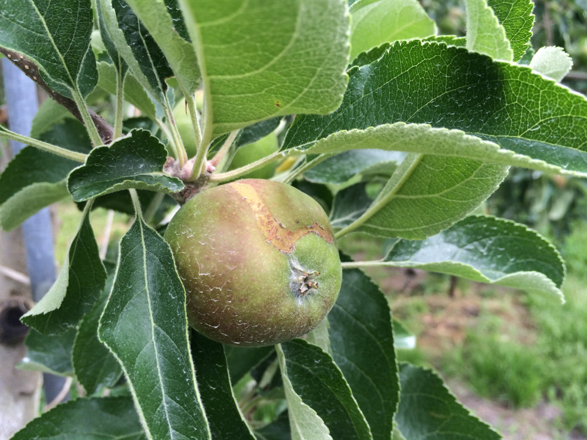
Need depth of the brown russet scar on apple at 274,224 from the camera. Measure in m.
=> 0.183 m
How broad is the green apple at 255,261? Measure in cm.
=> 4.3 cm
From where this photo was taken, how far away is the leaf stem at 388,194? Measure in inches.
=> 8.6 in
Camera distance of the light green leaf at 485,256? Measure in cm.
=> 25.5 cm
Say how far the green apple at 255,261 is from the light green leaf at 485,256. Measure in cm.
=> 10.8 cm
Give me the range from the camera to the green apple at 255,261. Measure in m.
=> 0.177 m
